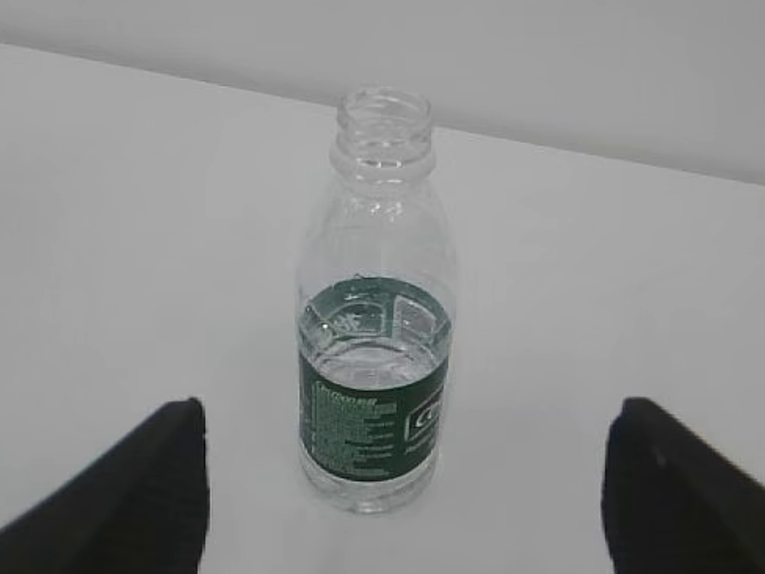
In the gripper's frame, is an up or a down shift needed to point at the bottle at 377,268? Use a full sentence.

In the tool frame, the vertical direction toward the bottle at 377,268 is down.

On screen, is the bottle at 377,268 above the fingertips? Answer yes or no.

Yes.

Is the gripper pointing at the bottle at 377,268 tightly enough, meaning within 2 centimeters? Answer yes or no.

no

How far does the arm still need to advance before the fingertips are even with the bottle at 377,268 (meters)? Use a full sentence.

The axial distance from the jaws to the bottle at 377,268 is 0.132 meters.

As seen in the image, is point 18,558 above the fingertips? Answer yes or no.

No.

